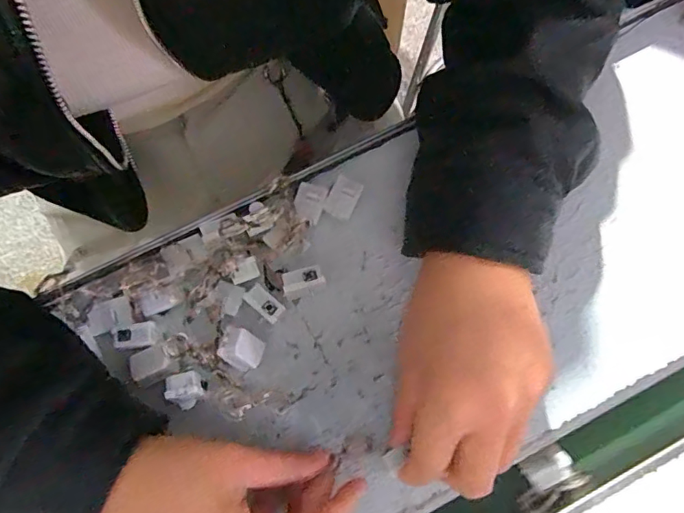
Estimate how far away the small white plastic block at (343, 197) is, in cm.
32.9
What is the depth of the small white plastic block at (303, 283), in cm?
31.5
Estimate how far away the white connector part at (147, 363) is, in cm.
30.2
